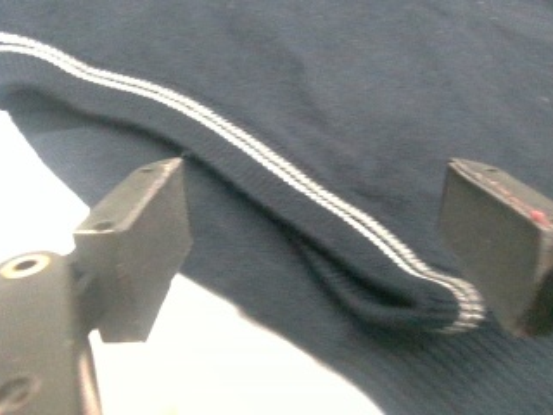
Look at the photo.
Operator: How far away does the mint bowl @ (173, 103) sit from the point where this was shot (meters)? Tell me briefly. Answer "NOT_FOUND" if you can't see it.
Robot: NOT_FOUND
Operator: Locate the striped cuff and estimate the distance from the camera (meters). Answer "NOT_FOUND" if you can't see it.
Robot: (412, 303), 0.12 m
